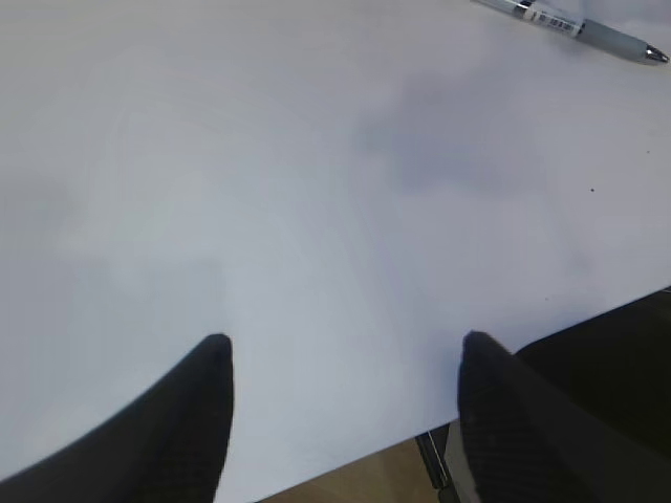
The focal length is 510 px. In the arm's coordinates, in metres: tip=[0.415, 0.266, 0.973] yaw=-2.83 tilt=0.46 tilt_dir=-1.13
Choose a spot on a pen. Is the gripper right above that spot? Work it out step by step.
Pen: pixel (588, 29)
Where the gripper would land: (362, 313)
Gap right in the picture ~ 0.135 m
Gap up in the picture ~ 0.170 m
Picture right, in the arm's axes = (cos(yaw), sin(yaw)) = (cos(-2.83), sin(-2.83)) = (-0.952, -0.307)
Picture up, in the arm's axes = (-sin(yaw), cos(yaw)) = (0.307, -0.952)
Move = gap right * picture right + gap up * picture up = 0.135 * (-0.952, -0.307) + 0.170 * (0.307, -0.952) = (-0.076, -0.203) m
Goal = tip + move = (0.415, 0.266) + (-0.076, -0.203) = (0.339, 0.063) m
Length of the move = sqrt((-0.076)**2 + (-0.203)**2) = 0.217 m
Lined up (within 0.02 m)? 0.217 >= 0.02, so no
